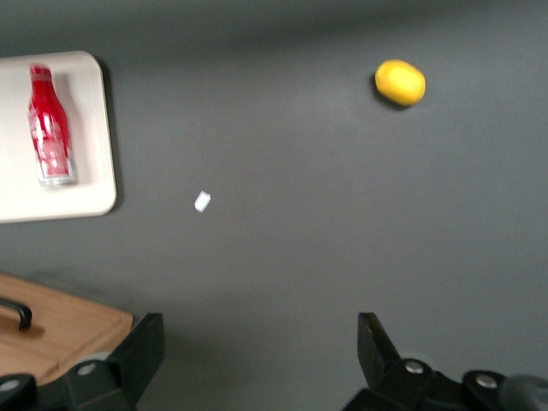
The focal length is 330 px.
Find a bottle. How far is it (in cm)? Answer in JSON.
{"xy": [48, 122], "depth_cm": 52.5}
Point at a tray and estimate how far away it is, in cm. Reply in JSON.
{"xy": [27, 200], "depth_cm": 57.1}
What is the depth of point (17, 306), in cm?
44.1
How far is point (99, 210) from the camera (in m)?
0.568
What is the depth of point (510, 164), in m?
0.548
